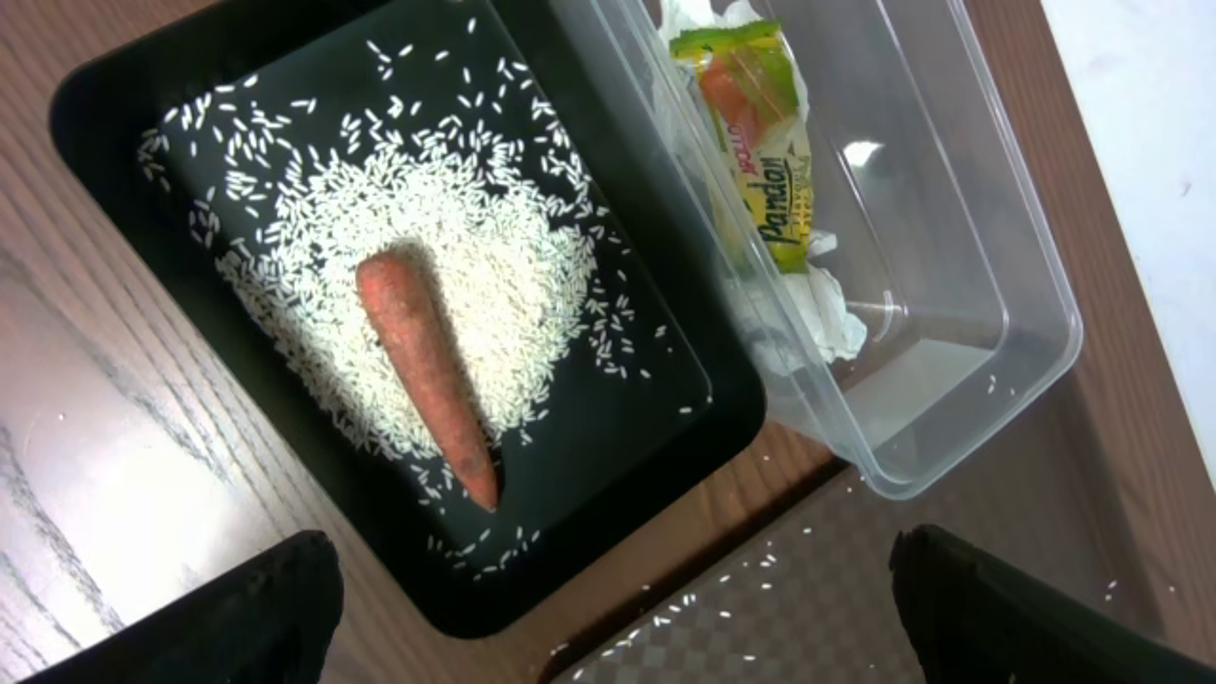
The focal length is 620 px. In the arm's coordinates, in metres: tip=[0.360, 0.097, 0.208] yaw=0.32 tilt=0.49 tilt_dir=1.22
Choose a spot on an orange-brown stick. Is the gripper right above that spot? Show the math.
Orange-brown stick: pixel (428, 371)
Spot straight below the gripper: (470, 379)
Offset right in the picture ≈ -0.020 m
Offset up in the picture ≈ 0.008 m
Picture right, in the arm's axes = (cos(yaw), sin(yaw)) = (cos(0.32), sin(0.32)) = (0.949, 0.315)
Picture up, in the arm's axes = (-sin(yaw), cos(yaw)) = (-0.315, 0.949)
Move = offset right · picture right + offset up · picture up = -0.020 · (0.949, 0.315) + 0.008 · (-0.315, 0.949) = (-0.022, 0.001) m
Goal = tip + move = (0.360, 0.097) + (-0.022, 0.001) = (0.338, 0.098) m
Distance to move = √((-0.022)² + 0.001²) = 0.022 m
Lined up (within 0.02 m)? 0.022 ≥ 0.02, so no
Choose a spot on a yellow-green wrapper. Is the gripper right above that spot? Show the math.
Yellow-green wrapper: pixel (762, 162)
Spot straight below the gripper: (470, 379)
Offset right in the picture ≈ 0.130 m
Offset up in the picture ≈ 0.103 m
Picture right, in the arm's axes = (cos(yaw), sin(yaw)) = (cos(0.32), sin(0.32)) = (0.949, 0.315)
Picture up, in the arm's axes = (-sin(yaw), cos(yaw)) = (-0.315, 0.949)
Move = offset right · picture right + offset up · picture up = 0.130 · (0.949, 0.315) + 0.103 · (-0.315, 0.949) = (0.091, 0.139) m
Goal = tip + move = (0.360, 0.097) + (0.091, 0.139) = (0.451, 0.236) m
Distance to move = √(0.091² + 0.139²) = 0.166 m
Lined up (within 0.02 m)? 0.166 ≥ 0.02, so no
